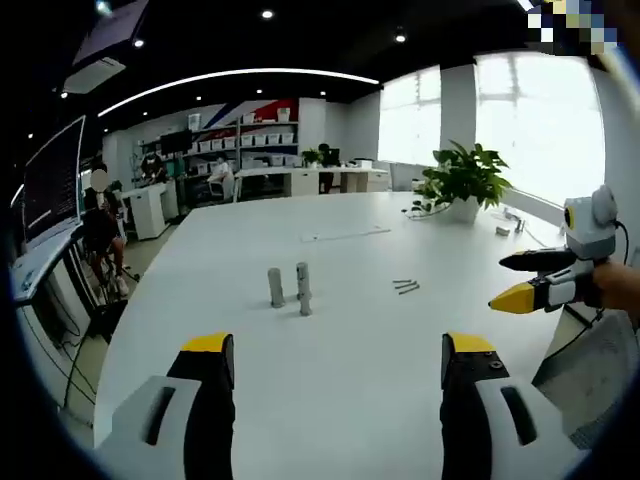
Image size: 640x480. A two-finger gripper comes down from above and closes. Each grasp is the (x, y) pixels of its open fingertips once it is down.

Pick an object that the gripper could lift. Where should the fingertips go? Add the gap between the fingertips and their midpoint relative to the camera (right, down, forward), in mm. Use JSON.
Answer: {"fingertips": [[263, 288], [288, 285]], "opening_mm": 40, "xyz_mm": [-89, 69, 320]}

